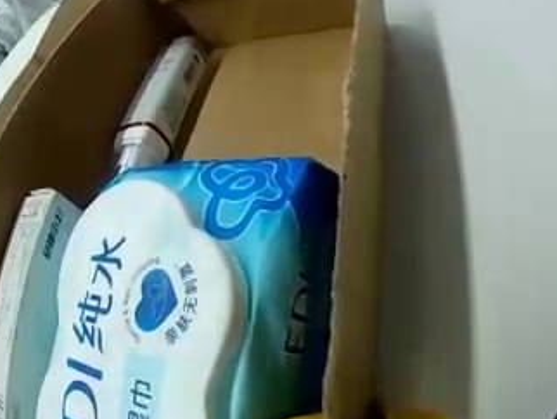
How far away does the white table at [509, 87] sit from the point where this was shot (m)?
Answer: 0.156 metres
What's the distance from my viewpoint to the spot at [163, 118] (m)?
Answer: 0.192 metres
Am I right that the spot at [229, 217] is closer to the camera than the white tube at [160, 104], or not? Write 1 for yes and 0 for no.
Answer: 1
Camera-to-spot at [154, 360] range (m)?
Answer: 0.080 metres
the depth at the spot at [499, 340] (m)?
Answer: 0.105 metres
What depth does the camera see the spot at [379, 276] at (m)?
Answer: 0.124 metres
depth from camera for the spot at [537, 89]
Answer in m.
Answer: 0.150 metres
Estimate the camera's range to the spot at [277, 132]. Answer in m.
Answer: 0.184 metres
